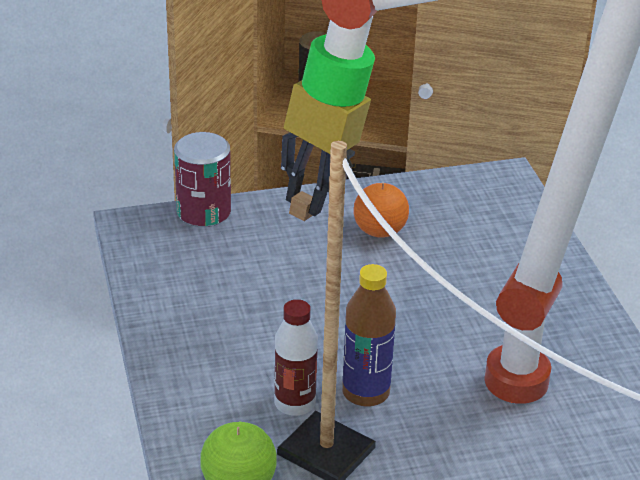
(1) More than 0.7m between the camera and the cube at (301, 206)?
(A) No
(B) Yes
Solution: (B)
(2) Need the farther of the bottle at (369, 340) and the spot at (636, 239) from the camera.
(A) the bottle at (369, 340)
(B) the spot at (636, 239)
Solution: (B)
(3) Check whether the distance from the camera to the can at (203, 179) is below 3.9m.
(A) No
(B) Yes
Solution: (B)
